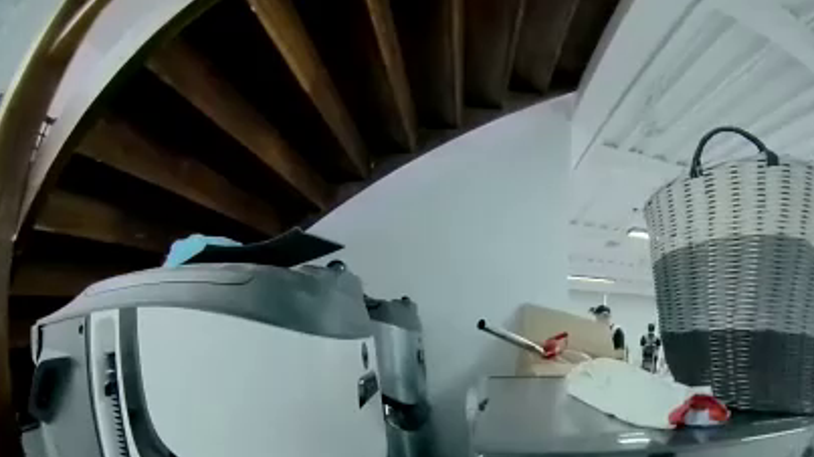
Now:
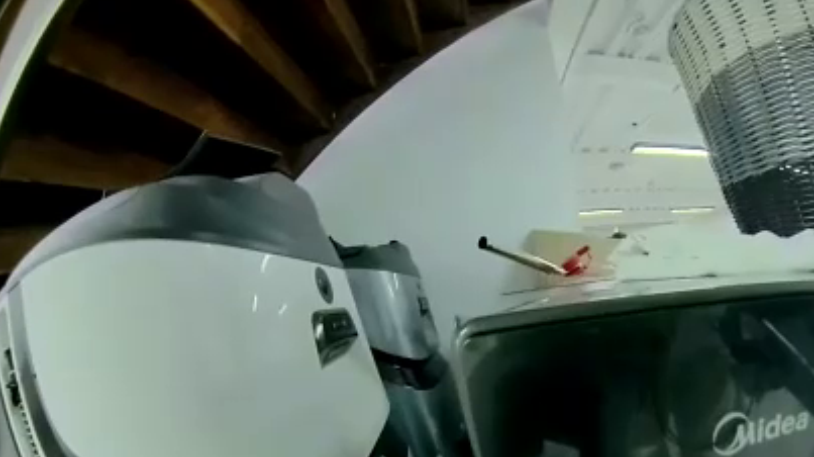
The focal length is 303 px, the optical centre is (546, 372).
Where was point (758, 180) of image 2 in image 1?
[678, 336]
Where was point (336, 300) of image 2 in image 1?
[369, 365]
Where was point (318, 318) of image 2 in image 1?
[360, 383]
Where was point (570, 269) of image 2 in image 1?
[548, 353]
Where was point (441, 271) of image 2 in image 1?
[437, 324]
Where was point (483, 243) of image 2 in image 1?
[481, 325]
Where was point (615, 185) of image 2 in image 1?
[609, 258]
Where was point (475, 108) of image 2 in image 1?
[495, 187]
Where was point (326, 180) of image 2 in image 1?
[356, 224]
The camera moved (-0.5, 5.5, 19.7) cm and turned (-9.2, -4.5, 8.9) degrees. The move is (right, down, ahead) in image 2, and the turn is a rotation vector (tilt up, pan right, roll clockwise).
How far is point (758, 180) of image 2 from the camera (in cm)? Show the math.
In image 1: (678, 336)
Lens distortion: too large to triangulate
Depth by eye ≈ 31.1 cm
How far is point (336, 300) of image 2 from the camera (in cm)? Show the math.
In image 1: (369, 365)
Lens distortion: too large to triangulate
Depth by eye ≈ 40.2 cm
